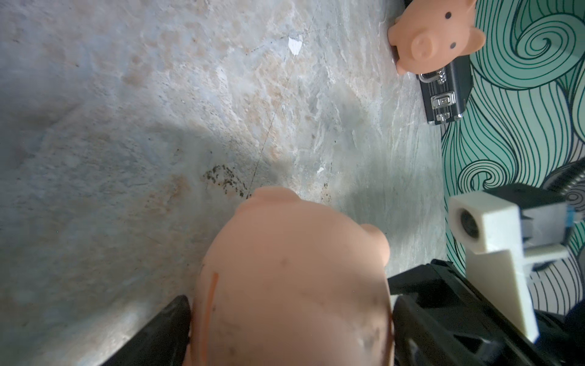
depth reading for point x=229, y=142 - 146 mm.
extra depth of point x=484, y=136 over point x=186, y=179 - 428 mm.
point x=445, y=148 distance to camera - 617 mm.
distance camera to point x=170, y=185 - 121 mm.
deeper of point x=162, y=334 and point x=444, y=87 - Point x=444, y=87.
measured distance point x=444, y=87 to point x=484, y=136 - 258 mm.
